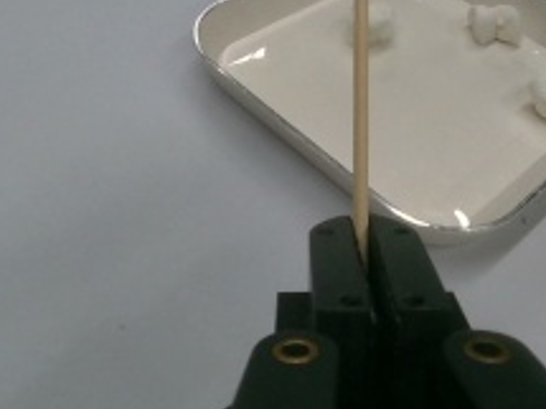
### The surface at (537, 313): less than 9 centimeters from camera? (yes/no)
no

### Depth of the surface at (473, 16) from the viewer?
25.0 centimeters.

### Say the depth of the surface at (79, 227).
Maybe 18.9 centimeters.

